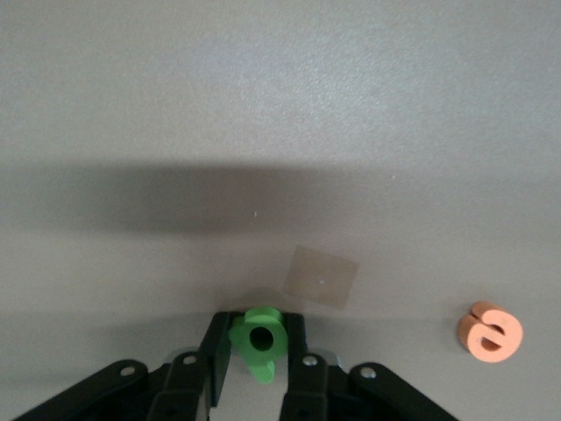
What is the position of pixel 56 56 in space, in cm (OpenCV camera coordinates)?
(-9.0, -6.2, 13.4)

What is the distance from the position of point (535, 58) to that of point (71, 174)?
0.199 metres

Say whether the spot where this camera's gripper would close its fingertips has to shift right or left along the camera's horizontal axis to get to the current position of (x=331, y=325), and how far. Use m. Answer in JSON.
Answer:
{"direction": "right", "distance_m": 0.034}

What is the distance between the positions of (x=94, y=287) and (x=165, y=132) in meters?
0.077

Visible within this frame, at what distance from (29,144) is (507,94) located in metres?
0.200

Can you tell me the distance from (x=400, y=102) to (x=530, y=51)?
0.056m

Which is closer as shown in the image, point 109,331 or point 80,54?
point 80,54

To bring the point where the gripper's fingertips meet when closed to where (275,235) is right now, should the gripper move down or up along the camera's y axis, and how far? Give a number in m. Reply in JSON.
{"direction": "up", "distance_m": 0.049}

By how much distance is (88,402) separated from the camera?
96mm

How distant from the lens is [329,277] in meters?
0.154

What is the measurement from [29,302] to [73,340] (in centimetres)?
2.6

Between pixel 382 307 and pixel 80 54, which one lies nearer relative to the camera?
pixel 80 54

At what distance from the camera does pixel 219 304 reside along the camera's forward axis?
155mm

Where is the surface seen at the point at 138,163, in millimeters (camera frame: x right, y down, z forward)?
(-61, -20, 142)

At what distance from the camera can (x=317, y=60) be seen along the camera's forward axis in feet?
0.446

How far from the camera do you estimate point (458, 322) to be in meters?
0.160

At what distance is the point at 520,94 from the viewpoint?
140mm

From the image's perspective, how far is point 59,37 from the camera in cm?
13.2

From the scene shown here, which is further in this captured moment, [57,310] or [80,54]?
[57,310]

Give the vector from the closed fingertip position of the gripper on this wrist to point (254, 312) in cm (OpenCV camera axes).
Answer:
(-0.2, -1.4, -1.1)

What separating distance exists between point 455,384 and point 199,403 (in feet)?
0.443

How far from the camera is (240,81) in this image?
137mm

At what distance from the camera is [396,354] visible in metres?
0.162

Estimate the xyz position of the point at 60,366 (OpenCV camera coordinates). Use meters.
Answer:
(-0.105, 0.073, 0.159)

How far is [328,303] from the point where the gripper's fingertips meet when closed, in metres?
0.037
